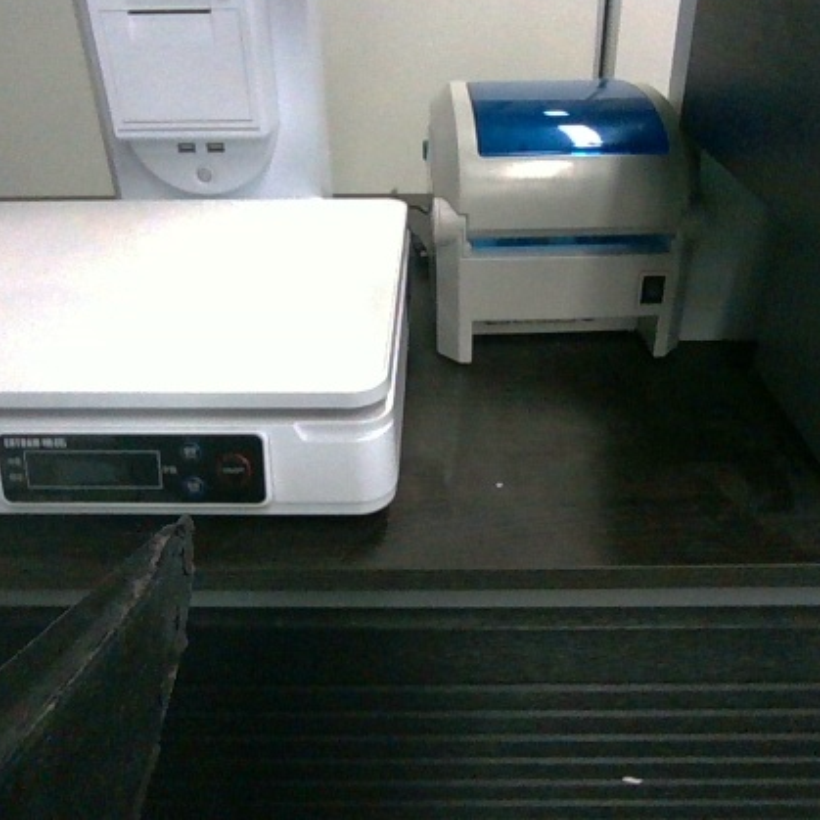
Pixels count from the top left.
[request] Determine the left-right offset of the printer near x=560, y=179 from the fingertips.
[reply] 6.3 centimeters to the right
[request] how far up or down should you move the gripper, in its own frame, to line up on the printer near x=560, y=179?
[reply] 7.8 centimeters down
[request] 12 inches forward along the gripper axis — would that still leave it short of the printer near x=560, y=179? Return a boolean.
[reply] true
